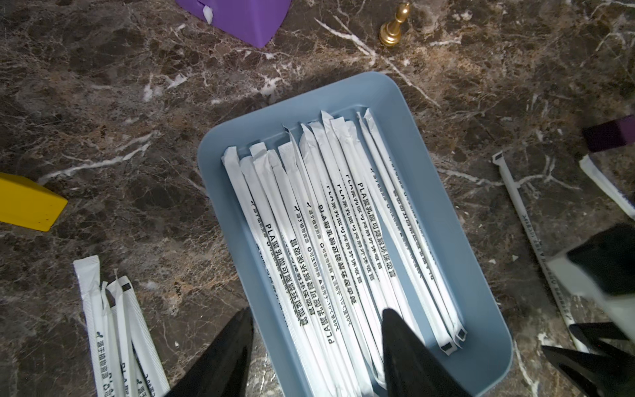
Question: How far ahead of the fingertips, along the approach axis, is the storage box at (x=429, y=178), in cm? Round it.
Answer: Approx. 13 cm

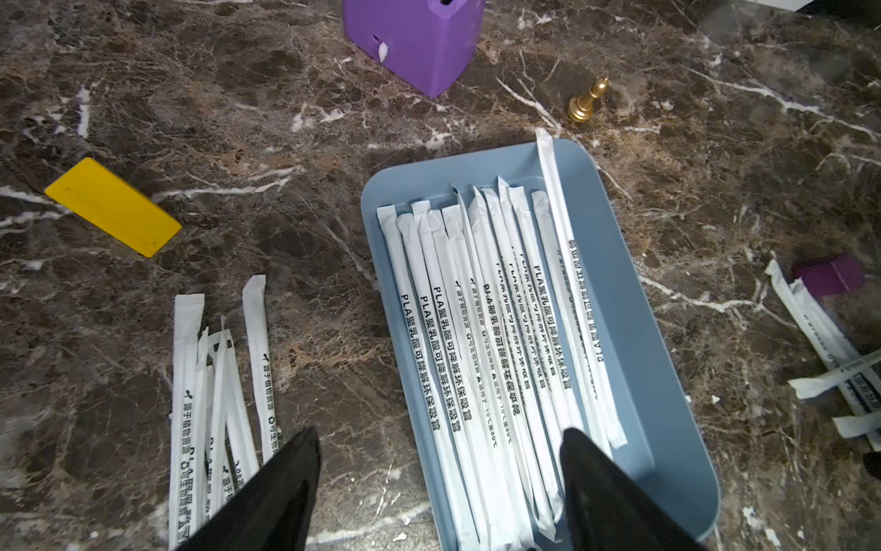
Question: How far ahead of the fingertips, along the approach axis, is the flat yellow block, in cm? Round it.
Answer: Approx. 13 cm

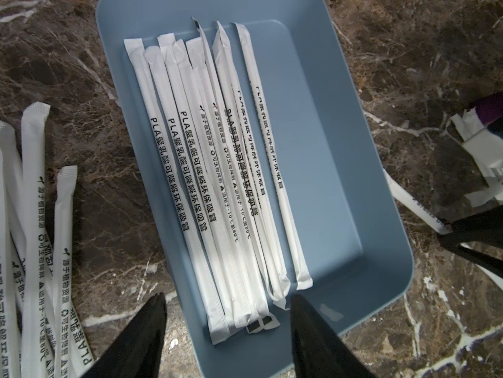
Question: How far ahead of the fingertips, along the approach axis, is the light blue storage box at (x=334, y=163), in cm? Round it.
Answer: Approx. 14 cm

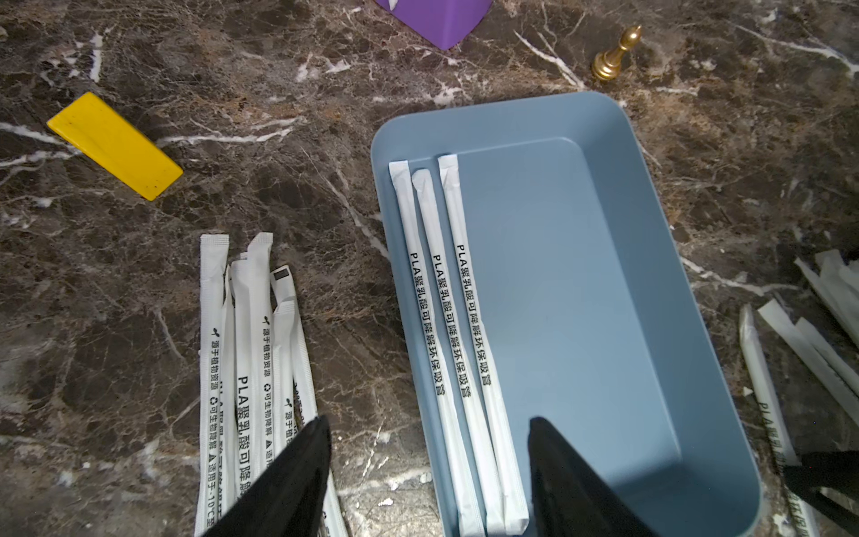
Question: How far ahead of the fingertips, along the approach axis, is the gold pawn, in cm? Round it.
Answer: Approx. 24 cm

